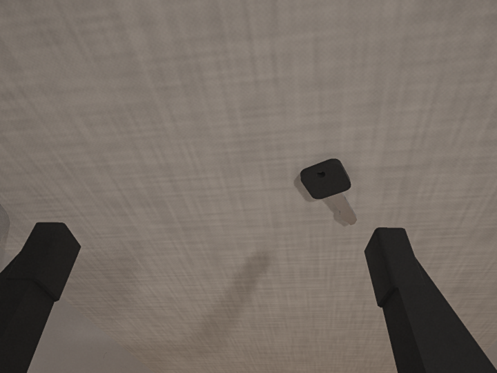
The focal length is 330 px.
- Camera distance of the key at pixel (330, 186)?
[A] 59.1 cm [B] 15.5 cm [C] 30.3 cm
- B
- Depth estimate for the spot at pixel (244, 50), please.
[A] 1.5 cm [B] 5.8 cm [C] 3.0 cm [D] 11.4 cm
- D
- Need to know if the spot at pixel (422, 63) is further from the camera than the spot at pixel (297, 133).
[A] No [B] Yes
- A
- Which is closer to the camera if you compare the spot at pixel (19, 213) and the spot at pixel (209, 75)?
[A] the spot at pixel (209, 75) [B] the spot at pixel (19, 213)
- A
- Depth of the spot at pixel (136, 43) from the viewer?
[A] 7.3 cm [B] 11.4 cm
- B
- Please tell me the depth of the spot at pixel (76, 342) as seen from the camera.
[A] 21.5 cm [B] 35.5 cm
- B
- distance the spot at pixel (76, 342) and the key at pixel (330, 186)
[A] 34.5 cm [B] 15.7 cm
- A
